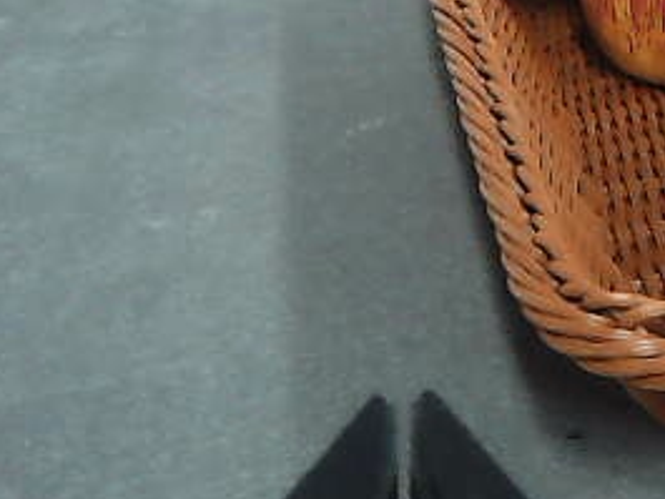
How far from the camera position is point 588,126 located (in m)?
0.360

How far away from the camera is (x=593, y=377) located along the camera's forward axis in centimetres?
28.6

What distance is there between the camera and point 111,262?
0.365 metres

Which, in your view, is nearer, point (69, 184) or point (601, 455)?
point (601, 455)

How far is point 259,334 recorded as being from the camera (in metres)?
0.325

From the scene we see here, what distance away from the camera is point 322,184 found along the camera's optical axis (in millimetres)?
379

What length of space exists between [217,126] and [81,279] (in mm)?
89

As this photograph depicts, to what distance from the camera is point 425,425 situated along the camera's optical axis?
11.4 cm

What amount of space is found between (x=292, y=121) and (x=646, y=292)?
0.166 meters

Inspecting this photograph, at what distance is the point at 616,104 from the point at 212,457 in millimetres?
176

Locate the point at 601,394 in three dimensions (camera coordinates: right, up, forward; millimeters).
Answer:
(66, -36, 282)

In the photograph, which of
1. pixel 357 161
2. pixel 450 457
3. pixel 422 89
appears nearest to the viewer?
pixel 450 457

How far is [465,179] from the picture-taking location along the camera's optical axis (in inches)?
14.47

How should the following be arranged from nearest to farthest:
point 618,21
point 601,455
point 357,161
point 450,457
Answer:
1. point 450,457
2. point 601,455
3. point 618,21
4. point 357,161

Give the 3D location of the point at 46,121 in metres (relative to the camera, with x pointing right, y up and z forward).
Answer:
(-0.111, 0.050, 0.447)

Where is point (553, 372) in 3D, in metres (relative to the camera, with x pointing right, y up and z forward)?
(0.056, -0.031, 0.292)

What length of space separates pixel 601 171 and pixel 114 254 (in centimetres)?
15.5

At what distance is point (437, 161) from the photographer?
37.8 centimetres

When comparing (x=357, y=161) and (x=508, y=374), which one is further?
(x=357, y=161)

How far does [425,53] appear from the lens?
440 mm

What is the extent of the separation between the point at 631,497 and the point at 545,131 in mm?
104
